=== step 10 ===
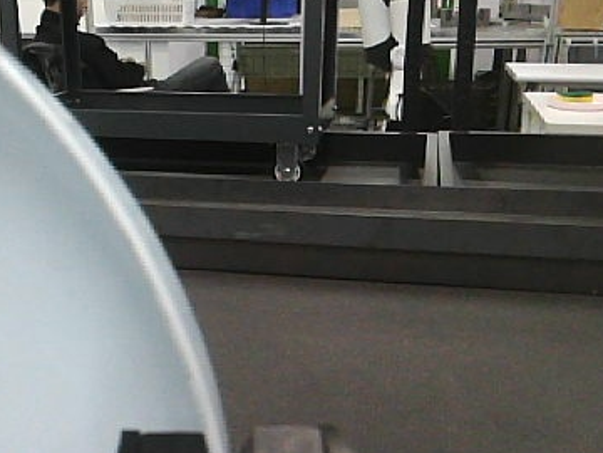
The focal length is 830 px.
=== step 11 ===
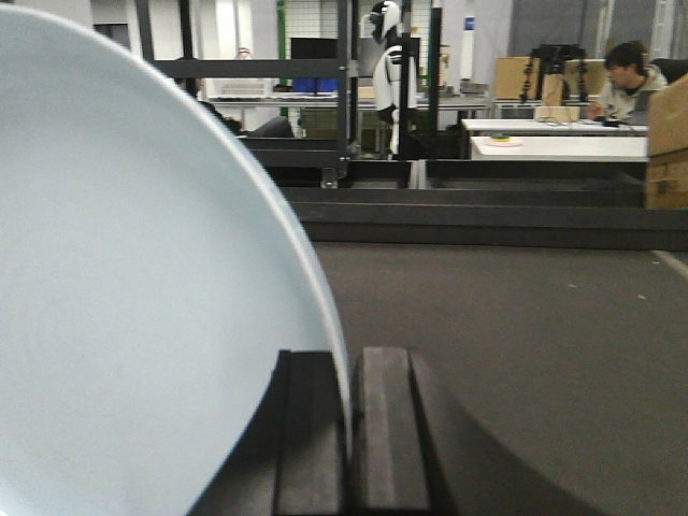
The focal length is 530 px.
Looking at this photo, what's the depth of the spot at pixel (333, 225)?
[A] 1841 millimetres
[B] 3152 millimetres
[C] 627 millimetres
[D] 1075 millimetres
D
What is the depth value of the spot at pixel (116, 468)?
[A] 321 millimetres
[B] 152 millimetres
B
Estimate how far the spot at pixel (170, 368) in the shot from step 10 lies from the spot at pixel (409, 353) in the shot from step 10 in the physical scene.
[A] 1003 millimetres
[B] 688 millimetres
B
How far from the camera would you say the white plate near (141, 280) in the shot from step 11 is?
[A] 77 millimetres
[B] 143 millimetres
B
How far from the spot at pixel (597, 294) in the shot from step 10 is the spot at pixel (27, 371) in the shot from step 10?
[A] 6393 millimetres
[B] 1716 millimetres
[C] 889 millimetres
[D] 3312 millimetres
C
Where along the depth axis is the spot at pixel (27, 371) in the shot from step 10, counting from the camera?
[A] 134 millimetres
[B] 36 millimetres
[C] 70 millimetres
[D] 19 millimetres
A
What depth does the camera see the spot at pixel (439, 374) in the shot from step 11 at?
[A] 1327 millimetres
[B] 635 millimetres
B
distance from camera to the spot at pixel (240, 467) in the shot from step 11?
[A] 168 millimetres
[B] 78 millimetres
B
